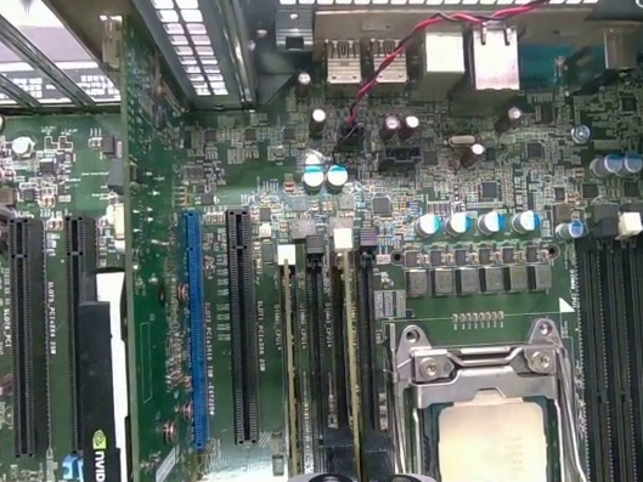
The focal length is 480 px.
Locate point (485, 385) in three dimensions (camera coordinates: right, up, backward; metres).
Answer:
(0.065, -0.057, -0.187)

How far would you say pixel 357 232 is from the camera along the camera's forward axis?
19.5cm

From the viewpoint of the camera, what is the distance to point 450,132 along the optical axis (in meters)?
0.203

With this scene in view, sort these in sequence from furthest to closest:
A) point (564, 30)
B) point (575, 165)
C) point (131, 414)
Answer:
point (575, 165), point (564, 30), point (131, 414)

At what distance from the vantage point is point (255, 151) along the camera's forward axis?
0.648 ft

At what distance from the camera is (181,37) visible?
14.1 centimetres

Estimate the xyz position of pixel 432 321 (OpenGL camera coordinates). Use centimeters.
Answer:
(4.5, -3.3, -19.4)

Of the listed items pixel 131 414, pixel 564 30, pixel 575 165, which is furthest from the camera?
pixel 575 165

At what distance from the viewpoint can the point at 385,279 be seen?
0.194 m

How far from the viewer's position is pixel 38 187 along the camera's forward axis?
19.1 centimetres

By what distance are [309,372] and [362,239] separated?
0.187ft

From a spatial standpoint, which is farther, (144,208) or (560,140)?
(560,140)

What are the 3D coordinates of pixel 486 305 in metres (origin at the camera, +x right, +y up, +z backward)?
(0.068, -0.027, -0.196)

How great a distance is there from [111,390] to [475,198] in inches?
6.01

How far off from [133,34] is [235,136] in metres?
0.069

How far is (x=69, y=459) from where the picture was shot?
6.65 inches

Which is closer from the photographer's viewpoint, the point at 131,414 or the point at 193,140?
the point at 131,414

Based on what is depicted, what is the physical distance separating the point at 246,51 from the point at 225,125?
0.135 feet

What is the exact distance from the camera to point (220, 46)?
0.489 ft

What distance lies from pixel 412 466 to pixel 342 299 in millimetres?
73

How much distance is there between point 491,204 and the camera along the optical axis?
201 millimetres

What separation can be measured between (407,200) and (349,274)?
0.046 metres
